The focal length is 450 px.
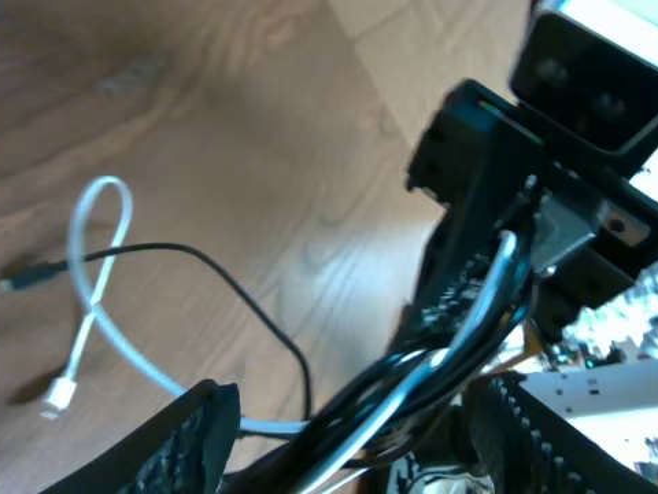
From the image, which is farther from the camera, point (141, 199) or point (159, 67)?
point (159, 67)

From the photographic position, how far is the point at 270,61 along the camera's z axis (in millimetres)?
562

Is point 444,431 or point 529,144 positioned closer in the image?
point 529,144

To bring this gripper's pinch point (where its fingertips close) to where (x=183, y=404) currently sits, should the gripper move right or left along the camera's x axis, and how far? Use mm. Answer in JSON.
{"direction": "left", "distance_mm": 32}

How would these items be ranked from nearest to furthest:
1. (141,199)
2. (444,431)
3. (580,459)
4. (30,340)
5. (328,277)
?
1. (580,459)
2. (30,340)
3. (141,199)
4. (444,431)
5. (328,277)

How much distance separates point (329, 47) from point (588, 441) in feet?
2.445

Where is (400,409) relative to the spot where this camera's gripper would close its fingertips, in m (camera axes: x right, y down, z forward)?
(0.012, 0.006, 0.012)

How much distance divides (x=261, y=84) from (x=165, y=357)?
0.340 meters

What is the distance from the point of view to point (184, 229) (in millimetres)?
374

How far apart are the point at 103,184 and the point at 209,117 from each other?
0.477 ft

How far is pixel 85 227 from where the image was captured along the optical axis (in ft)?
1.009

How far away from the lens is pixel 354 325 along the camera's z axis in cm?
53.2

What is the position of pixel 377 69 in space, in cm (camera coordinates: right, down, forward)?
(9.1, -32.7, 81.6)

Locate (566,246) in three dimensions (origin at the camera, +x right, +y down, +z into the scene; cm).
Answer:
(7.9, 0.0, 14.2)

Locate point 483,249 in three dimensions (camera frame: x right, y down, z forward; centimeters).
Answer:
(5.1, 0.1, 14.4)

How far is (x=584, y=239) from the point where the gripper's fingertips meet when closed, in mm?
100

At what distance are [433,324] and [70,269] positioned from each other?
0.250 metres

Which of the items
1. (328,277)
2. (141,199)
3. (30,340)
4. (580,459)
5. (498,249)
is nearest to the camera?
(580,459)

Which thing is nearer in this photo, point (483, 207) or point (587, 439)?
point (587, 439)

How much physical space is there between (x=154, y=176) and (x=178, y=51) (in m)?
0.147

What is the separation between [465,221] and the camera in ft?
0.486

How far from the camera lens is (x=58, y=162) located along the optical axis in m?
0.306

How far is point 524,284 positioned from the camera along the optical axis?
138 mm

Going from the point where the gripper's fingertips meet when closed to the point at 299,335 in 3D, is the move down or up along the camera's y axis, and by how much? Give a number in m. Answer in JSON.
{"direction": "down", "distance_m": 0.054}

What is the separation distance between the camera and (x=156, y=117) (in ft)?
1.267

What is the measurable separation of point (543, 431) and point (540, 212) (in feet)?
0.315

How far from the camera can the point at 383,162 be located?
75.6 cm
